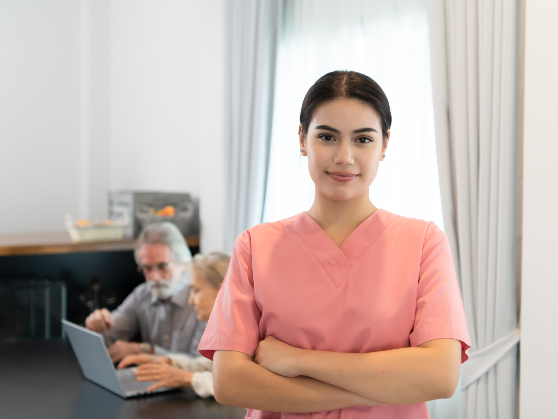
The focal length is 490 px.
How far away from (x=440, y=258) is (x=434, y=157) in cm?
99

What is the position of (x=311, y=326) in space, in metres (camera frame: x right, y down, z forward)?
(0.06, 0.22, 0.93)

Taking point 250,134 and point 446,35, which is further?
point 250,134

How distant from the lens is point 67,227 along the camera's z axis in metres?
3.08

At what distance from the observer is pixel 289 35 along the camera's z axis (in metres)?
2.48

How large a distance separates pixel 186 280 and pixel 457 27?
1458 millimetres

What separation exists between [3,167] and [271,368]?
3.21m

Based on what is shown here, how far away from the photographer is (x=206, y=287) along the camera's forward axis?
1.79 metres

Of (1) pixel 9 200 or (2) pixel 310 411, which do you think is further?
(1) pixel 9 200

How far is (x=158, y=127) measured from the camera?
341 centimetres

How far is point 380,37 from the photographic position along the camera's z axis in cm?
204

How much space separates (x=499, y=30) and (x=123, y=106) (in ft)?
9.35

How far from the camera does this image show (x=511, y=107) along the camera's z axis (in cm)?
154

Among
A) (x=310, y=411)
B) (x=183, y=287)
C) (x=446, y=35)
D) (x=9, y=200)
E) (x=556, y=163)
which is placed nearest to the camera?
(x=310, y=411)

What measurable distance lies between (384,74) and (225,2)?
115cm

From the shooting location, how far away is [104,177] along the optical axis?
12.4 feet

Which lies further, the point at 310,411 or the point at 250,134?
the point at 250,134

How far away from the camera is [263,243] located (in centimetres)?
102

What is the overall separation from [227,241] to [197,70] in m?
1.16

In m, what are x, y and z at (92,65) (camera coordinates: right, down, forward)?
(-1.42, -1.09, 3.70)

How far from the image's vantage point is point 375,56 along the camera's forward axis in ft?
6.72

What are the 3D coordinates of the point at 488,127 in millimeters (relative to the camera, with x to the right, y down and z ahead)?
(674, -263, 1594)

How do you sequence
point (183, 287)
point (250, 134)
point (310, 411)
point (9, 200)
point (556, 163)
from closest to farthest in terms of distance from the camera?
point (310, 411) → point (556, 163) → point (183, 287) → point (250, 134) → point (9, 200)
